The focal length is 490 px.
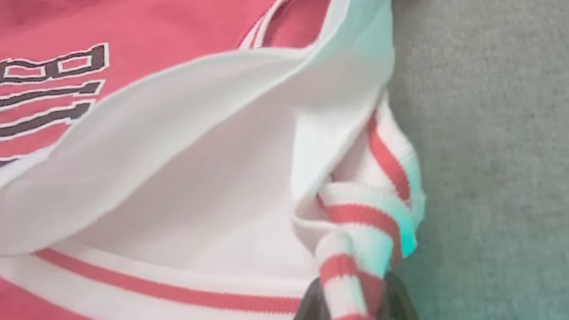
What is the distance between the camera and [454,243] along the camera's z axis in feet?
0.382

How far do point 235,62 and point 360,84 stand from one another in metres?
0.035

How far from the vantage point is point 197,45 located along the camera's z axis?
8.25 inches

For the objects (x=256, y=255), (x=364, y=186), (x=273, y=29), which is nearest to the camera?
(x=364, y=186)

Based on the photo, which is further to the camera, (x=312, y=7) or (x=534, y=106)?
(x=312, y=7)

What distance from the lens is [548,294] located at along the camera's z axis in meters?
0.100

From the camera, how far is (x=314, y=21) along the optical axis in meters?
0.187

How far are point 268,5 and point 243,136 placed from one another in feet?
0.290

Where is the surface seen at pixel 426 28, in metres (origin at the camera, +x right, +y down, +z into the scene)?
(0.049, -0.045, 0.174)

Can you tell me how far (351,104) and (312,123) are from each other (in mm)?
12

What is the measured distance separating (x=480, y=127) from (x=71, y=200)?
0.117 meters

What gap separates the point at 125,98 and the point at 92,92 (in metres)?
0.076

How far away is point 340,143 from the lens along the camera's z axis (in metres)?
0.121

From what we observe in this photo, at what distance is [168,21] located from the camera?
0.234 m

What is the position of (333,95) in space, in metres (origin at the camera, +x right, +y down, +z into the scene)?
(0.014, -0.017, 0.137)

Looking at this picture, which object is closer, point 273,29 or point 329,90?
point 329,90

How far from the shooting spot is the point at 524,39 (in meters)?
0.154

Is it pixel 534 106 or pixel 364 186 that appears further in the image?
pixel 534 106

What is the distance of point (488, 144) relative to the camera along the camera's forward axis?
13.2 centimetres

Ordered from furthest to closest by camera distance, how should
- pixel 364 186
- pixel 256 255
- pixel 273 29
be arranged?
pixel 273 29 → pixel 256 255 → pixel 364 186

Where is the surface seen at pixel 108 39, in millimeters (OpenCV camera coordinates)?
(-78, -53, 243)

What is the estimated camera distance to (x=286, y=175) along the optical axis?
134 millimetres

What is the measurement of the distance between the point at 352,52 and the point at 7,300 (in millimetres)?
125
